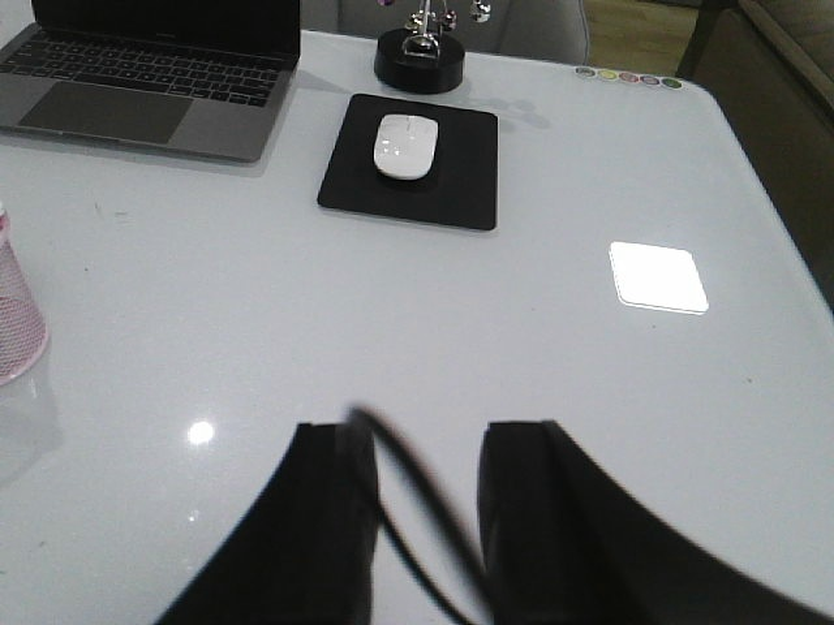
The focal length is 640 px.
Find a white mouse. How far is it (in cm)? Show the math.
Location: (407, 137)
Edge pixels: (376, 142), (434, 152)
Span in the image = sqrt((434 - 376)^2 + (152 - 142)^2) = 59 px
Physical span ≈ 5.6 cm
Depth = focal length * physical span / span in the image = 640 * 5.6 / 59 = 60.7 cm
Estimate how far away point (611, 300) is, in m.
0.530
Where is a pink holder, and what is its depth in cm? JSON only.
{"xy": [24, 335], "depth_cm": 41.3}
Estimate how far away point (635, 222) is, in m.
0.609
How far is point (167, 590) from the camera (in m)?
0.339
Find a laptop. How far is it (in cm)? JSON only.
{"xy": [186, 77], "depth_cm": 68.1}
